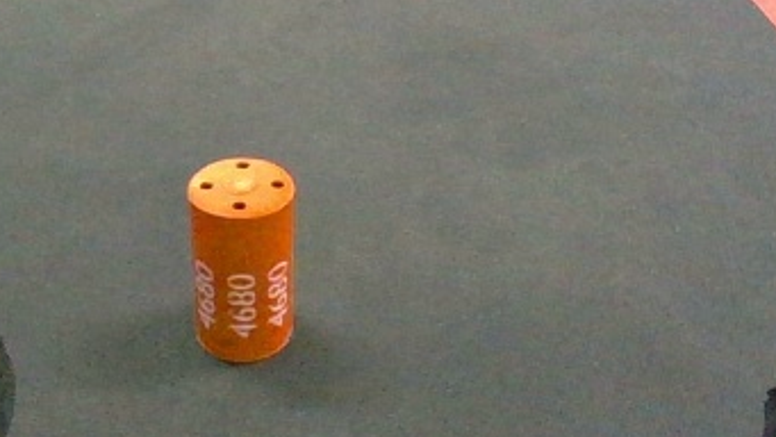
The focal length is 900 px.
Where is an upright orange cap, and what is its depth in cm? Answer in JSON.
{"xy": [244, 260], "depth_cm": 37.2}
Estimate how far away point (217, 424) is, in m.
0.372
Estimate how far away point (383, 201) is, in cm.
52.0
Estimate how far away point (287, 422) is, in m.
0.374
